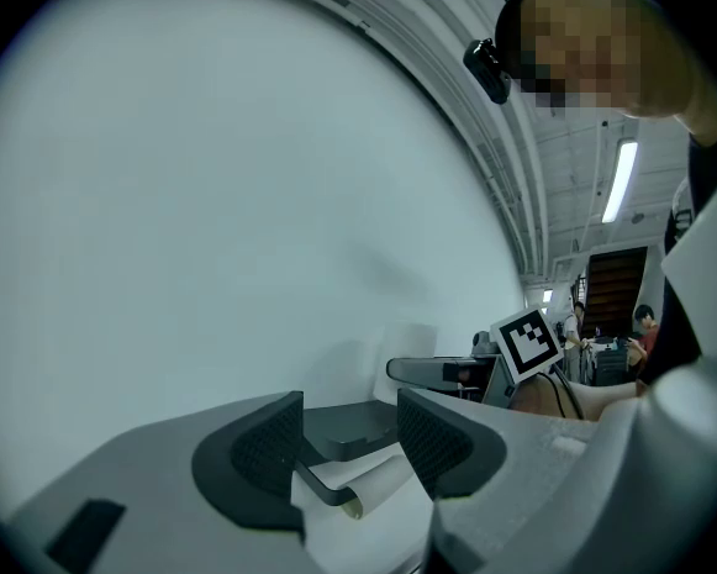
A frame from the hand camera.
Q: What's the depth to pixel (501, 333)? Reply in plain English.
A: Approximately 15.6 cm.
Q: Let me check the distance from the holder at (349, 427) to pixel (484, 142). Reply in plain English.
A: Best guess: 185.7 cm.
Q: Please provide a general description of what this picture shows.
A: A wide-angle view from a gripper shows its two dark jaws in front of a white cylindrical item on a dark fixture near a pale wall, with a second device bearing a black-and-white marker and several people at the right.
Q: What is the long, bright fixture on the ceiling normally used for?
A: Illuminating the room
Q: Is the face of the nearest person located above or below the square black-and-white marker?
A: Above
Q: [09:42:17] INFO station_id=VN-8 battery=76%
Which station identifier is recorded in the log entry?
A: The recorded station identifier is VN-8.
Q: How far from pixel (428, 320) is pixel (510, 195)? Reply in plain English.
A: Close to 202.8 cm.
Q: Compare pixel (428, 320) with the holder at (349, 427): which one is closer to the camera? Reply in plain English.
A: That would be the holder at (349, 427).
